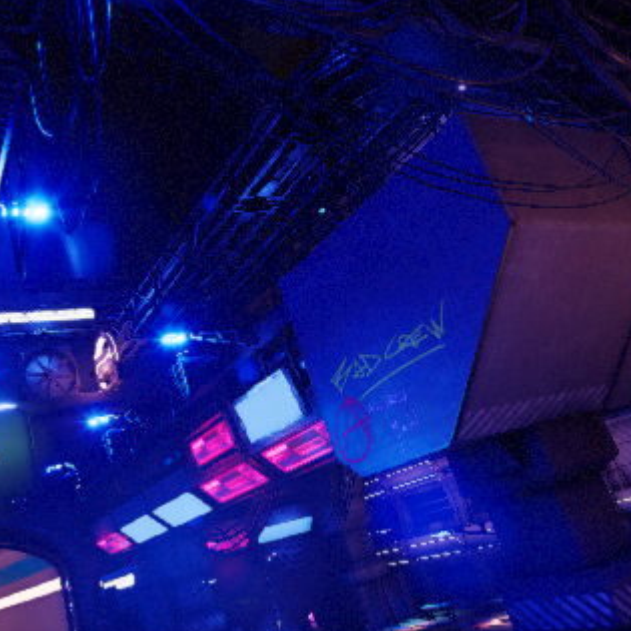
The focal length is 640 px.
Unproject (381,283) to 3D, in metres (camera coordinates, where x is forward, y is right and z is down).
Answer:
(16.02, 1.43, -0.75)

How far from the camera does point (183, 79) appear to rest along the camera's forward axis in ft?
210

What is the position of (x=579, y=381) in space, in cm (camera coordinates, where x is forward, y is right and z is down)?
(1716, 627, 167)

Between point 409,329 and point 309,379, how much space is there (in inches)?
193

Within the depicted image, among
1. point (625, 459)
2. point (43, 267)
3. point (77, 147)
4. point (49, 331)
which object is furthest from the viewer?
point (77, 147)

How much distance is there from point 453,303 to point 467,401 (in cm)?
215

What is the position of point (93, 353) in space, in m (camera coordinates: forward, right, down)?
(44.54, -16.37, 2.79)

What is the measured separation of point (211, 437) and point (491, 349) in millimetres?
11756

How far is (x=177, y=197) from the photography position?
64.7 m

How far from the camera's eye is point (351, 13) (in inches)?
328

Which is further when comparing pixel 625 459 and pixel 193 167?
pixel 193 167

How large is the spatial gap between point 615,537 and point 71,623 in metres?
33.5

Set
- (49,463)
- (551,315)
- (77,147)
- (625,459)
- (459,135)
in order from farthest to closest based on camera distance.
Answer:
1. (77,147)
2. (49,463)
3. (625,459)
4. (551,315)
5. (459,135)

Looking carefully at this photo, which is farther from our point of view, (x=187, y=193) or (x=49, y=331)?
(x=187, y=193)

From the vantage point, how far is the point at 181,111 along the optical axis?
63.5m

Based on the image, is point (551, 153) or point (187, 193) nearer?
point (551, 153)

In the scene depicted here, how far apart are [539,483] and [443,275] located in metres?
5.97

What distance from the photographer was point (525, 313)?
581 inches

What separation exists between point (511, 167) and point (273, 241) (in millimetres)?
27816

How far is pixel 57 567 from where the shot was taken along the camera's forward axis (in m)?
38.4

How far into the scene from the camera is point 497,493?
17.5 metres

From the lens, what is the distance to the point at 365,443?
16711 mm

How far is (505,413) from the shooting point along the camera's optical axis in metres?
15.7
